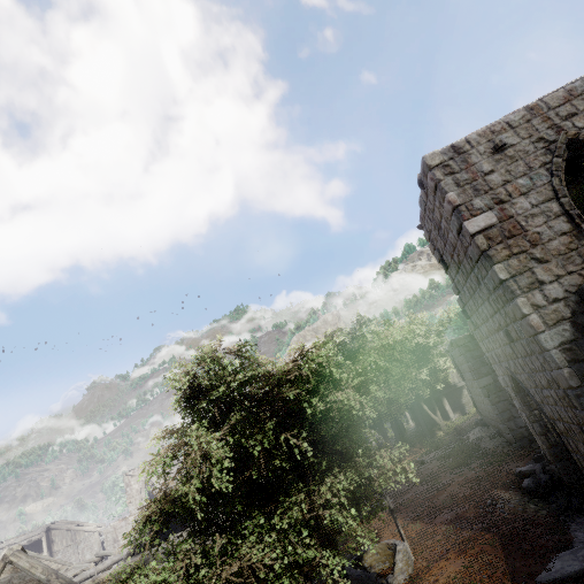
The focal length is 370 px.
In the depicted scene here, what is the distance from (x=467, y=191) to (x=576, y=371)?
4.56 metres

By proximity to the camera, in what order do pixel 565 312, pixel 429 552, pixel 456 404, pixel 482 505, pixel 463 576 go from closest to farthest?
pixel 565 312 → pixel 463 576 → pixel 429 552 → pixel 482 505 → pixel 456 404

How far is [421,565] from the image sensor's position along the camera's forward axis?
1095cm

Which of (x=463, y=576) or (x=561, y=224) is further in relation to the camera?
(x=463, y=576)

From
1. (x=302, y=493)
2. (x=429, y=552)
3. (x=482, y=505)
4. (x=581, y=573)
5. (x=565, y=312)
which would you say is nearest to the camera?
(x=302, y=493)

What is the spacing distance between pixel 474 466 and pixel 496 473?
57.9 inches

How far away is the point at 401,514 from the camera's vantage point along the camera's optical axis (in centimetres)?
1514

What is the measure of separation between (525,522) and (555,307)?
6.75m

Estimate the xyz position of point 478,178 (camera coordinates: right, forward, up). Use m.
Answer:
(4.59, 8.77, 2.80)

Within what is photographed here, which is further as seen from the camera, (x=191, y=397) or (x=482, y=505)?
(x=482, y=505)

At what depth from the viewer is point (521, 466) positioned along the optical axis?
47.7 ft

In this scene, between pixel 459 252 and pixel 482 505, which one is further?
pixel 482 505

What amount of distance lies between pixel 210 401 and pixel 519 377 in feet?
28.4

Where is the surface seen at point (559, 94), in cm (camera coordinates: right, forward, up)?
(660, 865, 488)

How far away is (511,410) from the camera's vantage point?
16584mm

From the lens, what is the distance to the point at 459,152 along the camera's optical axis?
9070mm

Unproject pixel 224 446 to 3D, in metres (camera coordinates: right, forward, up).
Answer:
(-1.10, 6.25, -2.53)

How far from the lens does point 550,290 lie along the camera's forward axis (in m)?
7.76

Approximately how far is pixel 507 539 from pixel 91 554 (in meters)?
55.9

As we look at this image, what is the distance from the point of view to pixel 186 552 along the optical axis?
7009 mm

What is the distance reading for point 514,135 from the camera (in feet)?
28.7

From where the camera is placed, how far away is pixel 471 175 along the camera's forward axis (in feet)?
29.0

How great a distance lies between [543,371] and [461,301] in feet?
14.2
